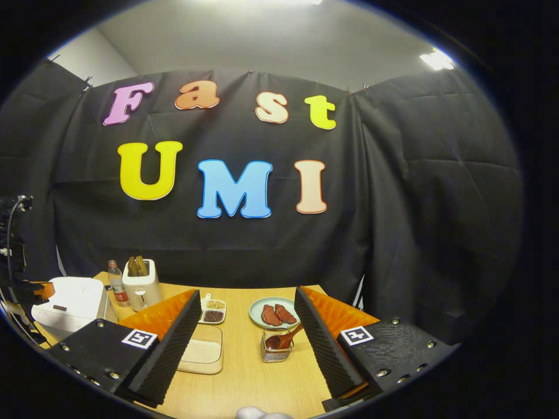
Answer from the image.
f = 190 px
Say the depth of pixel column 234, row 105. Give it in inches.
32.1
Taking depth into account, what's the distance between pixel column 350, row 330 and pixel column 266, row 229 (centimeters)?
81.7
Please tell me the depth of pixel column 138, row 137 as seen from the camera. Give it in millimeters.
649
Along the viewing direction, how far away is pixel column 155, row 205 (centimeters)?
70.6
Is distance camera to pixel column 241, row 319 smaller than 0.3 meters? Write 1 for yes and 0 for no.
0
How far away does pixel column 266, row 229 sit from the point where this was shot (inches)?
34.8
